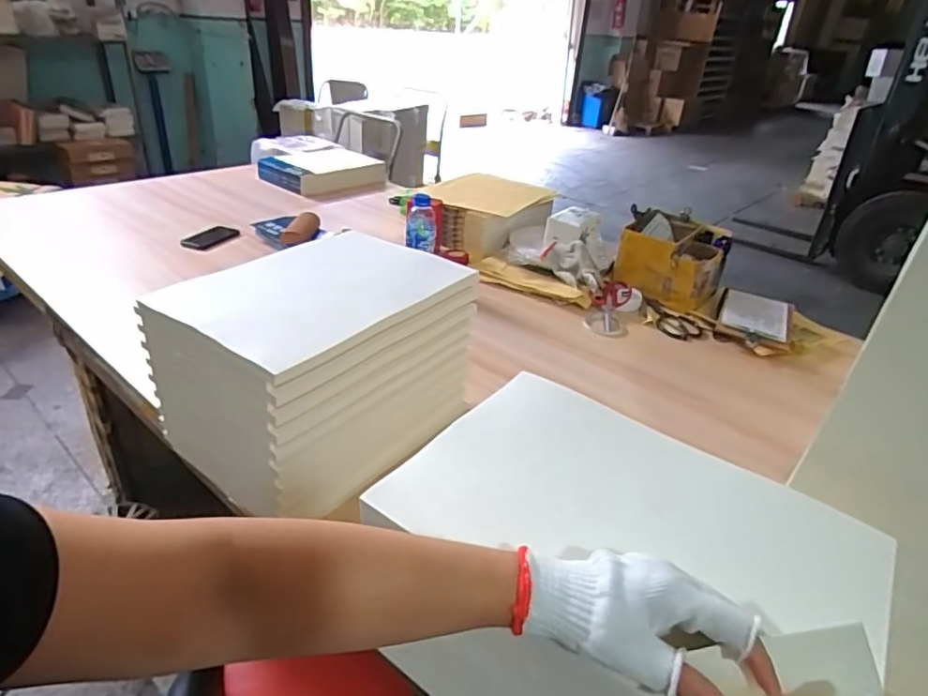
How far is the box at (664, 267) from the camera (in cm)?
138.2
